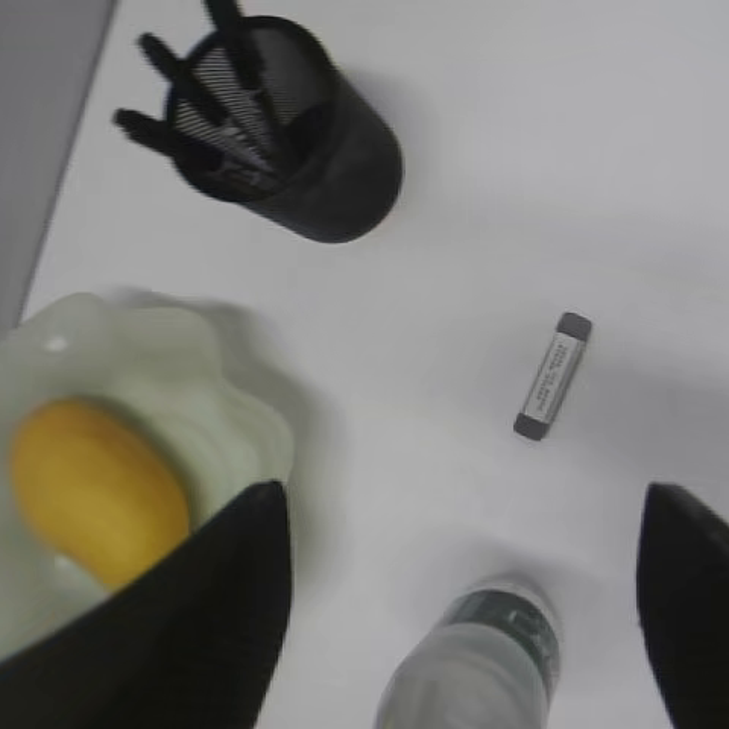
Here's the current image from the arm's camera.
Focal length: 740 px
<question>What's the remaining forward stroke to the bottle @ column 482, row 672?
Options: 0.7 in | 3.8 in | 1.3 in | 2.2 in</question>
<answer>3.8 in</answer>
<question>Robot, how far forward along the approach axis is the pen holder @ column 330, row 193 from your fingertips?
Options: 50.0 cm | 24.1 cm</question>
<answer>24.1 cm</answer>
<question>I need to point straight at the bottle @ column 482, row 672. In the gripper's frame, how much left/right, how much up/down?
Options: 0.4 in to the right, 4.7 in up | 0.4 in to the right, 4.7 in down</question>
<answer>0.4 in to the right, 4.7 in down</answer>
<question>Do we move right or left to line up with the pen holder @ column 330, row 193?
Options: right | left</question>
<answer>left</answer>
